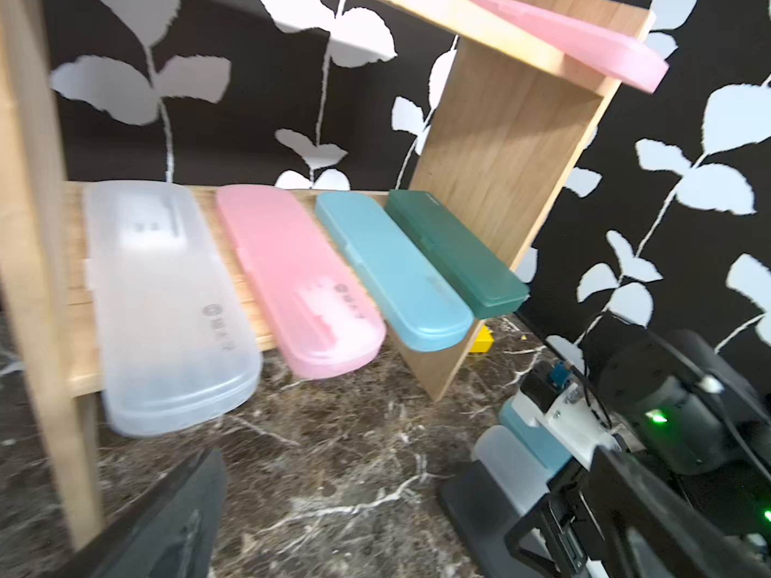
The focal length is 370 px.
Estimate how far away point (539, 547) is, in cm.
29.6
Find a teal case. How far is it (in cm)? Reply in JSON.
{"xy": [478, 275], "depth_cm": 36.9}
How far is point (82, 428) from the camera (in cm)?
22.2
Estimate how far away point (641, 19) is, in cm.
29.9
